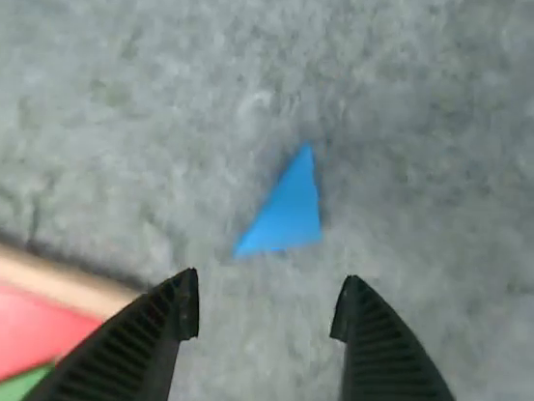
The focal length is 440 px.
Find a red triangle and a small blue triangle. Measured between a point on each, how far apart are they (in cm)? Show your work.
Red triangle: at (2, 324), depth ~ 17.3 cm
Small blue triangle: at (286, 208), depth ~ 15.8 cm
Gap across the image ~ 11.8 cm
Depth gap = 17.3 - 15.8 = 1.5 cm
Distance = sqrt(gap across the image**2 + depth gap**2) = sqrt(11.8**2 + 1.5**2) = 11.9 cm
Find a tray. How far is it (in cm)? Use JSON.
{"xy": [32, 266], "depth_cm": 16.4}
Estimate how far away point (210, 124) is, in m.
0.159
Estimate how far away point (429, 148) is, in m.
0.163
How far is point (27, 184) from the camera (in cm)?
16.4
